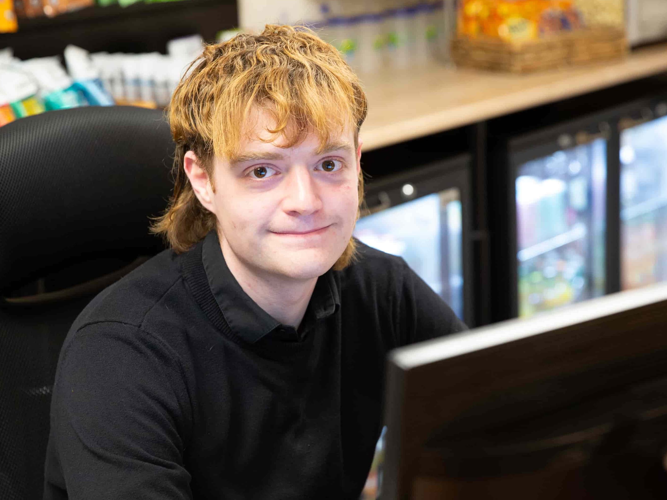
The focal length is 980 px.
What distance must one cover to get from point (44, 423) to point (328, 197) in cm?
53

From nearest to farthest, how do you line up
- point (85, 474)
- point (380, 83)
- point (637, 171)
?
point (85, 474)
point (380, 83)
point (637, 171)

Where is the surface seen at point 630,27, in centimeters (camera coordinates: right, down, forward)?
(96, -72, 319)

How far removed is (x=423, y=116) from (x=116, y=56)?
743mm

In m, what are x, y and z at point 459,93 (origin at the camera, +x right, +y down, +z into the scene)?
(0.35, -0.43, 2.71)

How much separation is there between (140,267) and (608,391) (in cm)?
76

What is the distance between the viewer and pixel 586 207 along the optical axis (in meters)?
3.23

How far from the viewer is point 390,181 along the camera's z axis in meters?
2.36

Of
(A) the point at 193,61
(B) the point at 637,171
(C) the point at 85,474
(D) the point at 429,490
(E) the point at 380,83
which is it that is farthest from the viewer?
(B) the point at 637,171

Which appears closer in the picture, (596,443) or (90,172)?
(596,443)

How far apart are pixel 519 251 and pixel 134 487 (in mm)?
2161

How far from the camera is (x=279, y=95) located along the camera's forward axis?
1.13m

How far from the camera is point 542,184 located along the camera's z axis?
3.15 meters

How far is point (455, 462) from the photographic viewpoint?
0.60 meters

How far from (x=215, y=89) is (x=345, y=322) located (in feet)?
1.25

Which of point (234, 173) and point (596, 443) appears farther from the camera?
point (234, 173)

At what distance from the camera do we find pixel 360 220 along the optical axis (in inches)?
95.3

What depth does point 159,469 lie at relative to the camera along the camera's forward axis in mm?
1055

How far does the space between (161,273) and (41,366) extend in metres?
0.27

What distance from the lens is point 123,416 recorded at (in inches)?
42.0

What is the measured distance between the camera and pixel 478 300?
112 inches

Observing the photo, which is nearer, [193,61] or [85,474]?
[85,474]

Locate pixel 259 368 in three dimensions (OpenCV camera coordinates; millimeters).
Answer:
(-91, 146, 1204)
